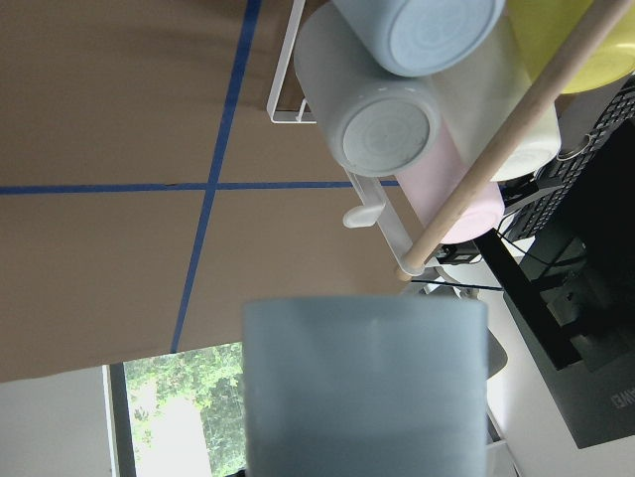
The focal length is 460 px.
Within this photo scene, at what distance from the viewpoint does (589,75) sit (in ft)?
0.789

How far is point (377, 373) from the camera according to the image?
10.4cm

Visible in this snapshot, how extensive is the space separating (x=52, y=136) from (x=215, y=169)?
0.447 ft

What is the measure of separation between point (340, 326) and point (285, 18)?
0.290 meters

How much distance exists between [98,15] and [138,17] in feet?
0.077

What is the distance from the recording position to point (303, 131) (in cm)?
43.0

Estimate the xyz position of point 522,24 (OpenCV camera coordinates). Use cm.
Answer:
(11.1, -11.6, 25.0)

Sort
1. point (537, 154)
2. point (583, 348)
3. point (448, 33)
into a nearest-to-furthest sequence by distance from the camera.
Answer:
point (448, 33)
point (537, 154)
point (583, 348)

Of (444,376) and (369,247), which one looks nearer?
(444,376)

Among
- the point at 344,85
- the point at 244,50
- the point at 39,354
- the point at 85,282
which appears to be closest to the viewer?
the point at 344,85

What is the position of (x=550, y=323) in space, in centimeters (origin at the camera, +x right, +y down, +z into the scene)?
(34.5, 12.9, 68.3)

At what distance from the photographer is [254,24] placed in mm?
327

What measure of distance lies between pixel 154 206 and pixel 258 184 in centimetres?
10.4

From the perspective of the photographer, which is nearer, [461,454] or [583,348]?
[461,454]

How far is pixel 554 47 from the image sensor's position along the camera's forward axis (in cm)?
23.3

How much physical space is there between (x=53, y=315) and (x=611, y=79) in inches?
22.95

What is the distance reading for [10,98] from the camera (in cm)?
31.2

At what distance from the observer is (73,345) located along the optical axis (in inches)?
24.25

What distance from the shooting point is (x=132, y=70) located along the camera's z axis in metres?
0.325

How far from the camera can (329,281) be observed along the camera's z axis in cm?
71.5

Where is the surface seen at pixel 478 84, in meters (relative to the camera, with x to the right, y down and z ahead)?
(0.096, -0.091, 0.276)

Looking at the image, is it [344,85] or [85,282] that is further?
[85,282]
